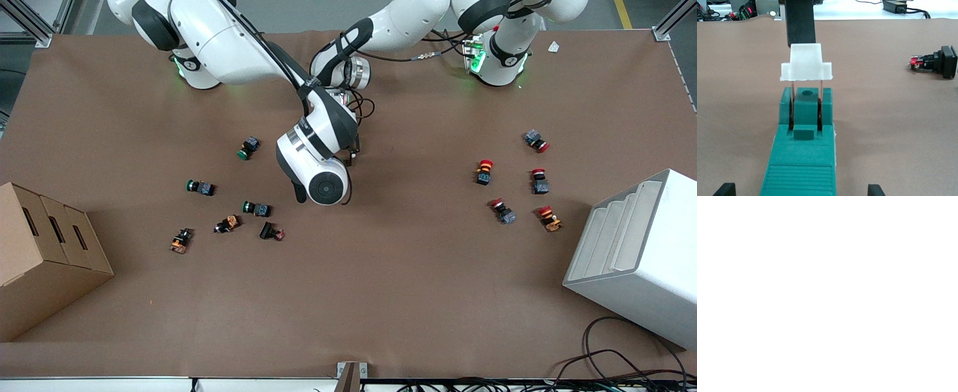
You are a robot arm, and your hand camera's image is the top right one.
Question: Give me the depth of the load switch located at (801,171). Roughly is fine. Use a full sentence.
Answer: Relative to the camera, the load switch located at (801,171) sits at a depth of 0.13 metres.

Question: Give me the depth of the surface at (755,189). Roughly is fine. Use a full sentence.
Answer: Relative to the camera, the surface at (755,189) sits at a depth of 0.15 metres.

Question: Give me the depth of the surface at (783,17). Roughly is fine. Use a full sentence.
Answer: Relative to the camera, the surface at (783,17) sits at a depth of 0.69 metres.

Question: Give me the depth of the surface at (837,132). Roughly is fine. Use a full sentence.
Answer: Relative to the camera, the surface at (837,132) sits at a depth of 0.22 metres.

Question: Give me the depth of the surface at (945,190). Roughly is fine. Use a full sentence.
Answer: Relative to the camera, the surface at (945,190) sits at a depth of 0.16 metres.

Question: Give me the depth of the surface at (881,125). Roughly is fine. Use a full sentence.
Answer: Relative to the camera, the surface at (881,125) sits at a depth of 0.23 metres.

